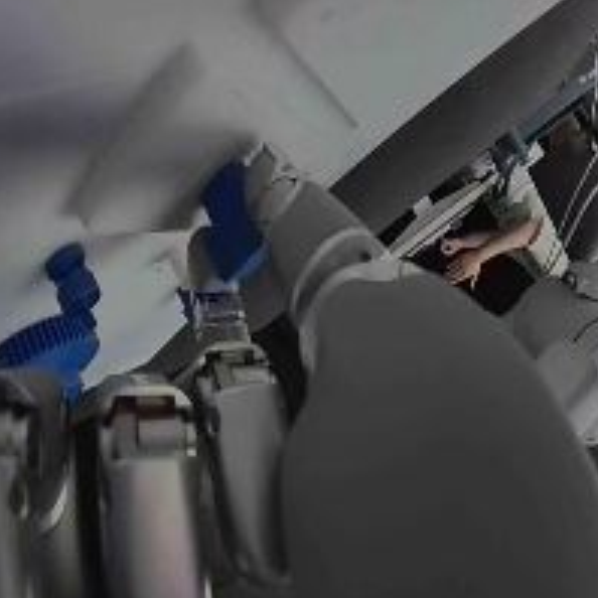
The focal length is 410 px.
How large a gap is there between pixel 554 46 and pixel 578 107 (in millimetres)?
1135

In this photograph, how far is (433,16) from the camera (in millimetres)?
120

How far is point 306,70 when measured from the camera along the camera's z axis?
12.0 centimetres

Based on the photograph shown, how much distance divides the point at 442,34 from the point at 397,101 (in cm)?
4.1

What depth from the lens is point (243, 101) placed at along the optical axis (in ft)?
0.345

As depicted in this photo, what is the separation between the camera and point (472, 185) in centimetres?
148.9

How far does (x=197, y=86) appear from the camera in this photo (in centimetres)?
8.7

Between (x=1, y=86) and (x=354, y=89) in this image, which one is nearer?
(x=1, y=86)

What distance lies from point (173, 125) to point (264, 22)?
0.096 feet

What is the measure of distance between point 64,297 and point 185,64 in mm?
69

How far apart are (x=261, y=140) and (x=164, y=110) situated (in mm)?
45

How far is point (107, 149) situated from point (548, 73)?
42.9 cm

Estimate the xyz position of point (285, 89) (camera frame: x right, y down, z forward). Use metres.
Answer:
(-0.004, -0.052, 0.120)

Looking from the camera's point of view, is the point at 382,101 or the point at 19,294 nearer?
the point at 19,294

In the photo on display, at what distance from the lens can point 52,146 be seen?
7.9 centimetres

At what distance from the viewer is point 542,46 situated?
0.263 metres

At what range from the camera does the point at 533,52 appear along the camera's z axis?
266mm

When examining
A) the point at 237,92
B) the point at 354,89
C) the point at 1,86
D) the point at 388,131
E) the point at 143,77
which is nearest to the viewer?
the point at 1,86

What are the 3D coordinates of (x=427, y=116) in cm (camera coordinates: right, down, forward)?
(8.7, -10.1, 26.0)

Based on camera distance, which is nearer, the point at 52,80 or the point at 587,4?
the point at 52,80

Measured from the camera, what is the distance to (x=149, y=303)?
0.210m

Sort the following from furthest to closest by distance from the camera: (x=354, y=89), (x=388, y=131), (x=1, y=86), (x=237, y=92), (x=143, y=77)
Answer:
(x=388, y=131) → (x=354, y=89) → (x=237, y=92) → (x=143, y=77) → (x=1, y=86)

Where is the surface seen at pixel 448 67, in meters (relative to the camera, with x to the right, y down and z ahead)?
(0.071, -0.090, 0.177)
